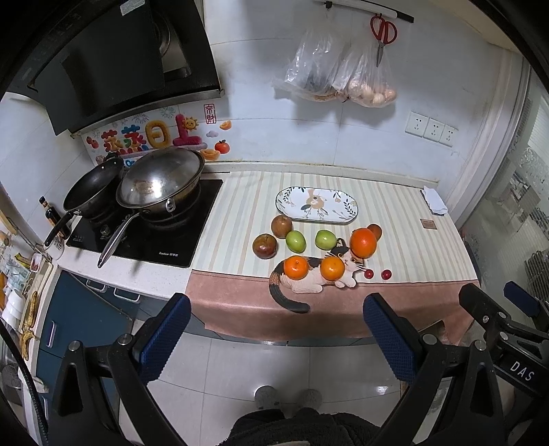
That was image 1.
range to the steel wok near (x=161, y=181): 21.0 in
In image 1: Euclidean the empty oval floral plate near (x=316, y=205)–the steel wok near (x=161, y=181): 19.9 in
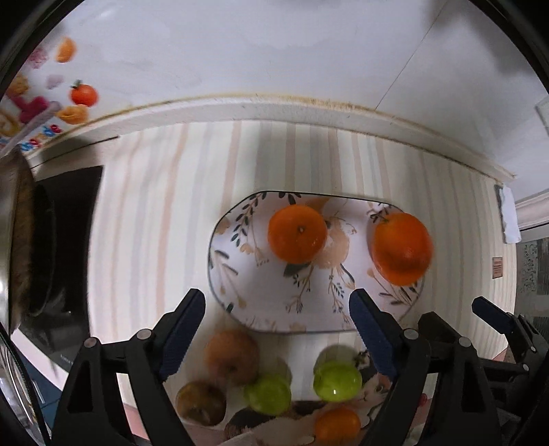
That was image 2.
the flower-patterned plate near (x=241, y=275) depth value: 9.4 in
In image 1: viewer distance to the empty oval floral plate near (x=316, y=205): 27.9 in
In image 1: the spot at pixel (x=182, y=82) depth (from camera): 19.1 in
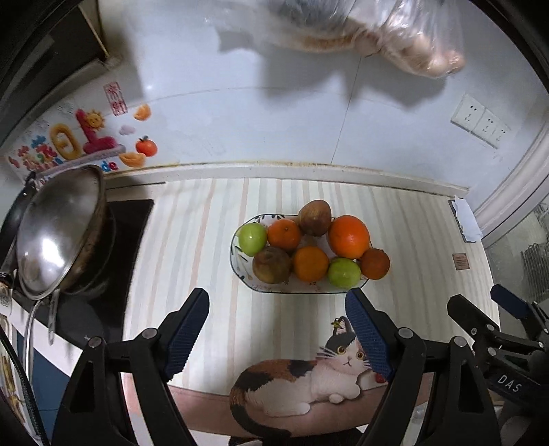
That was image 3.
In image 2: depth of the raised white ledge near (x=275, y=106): 10.0 in
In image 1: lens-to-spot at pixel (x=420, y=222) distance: 26.4 in
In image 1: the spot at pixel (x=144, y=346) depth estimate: 2.5 in
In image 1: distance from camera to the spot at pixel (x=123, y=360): 2.0 in
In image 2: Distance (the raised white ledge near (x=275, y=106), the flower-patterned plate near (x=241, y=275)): 9.0 in
